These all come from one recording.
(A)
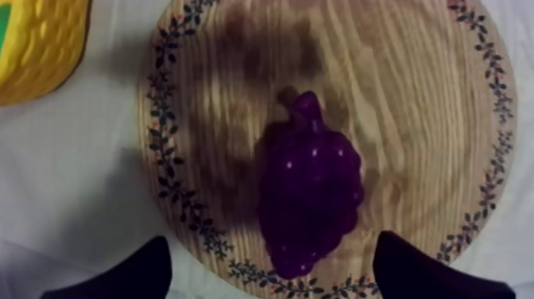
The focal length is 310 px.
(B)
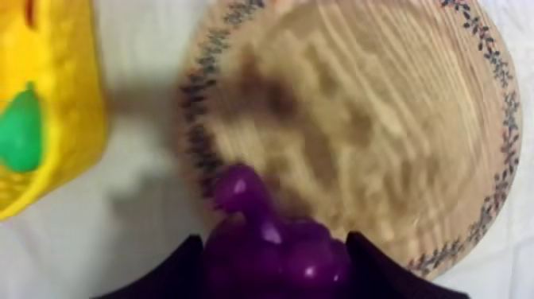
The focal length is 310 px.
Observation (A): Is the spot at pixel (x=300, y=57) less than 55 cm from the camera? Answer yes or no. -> yes
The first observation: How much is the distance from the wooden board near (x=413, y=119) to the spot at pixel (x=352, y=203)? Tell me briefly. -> Around 9 cm.
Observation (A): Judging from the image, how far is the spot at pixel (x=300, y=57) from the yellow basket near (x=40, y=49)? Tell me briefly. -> Just about 20 cm.
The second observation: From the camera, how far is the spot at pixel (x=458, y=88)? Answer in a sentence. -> Its depth is about 24 cm.
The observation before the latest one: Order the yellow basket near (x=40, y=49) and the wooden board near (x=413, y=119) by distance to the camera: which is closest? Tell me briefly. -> The yellow basket, I think.
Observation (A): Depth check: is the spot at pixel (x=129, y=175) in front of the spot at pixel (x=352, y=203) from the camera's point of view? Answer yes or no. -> no
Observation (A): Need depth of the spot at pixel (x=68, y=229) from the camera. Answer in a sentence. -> It's roughly 27 cm from the lens.
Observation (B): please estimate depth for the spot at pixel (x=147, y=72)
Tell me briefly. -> 27 cm.
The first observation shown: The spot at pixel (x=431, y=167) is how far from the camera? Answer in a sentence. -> Its depth is about 24 cm.
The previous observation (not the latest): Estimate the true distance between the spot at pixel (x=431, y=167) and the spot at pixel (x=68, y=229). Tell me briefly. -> Somewhere around 36 cm.
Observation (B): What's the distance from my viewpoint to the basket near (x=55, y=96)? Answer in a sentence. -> I'd say 16 cm.
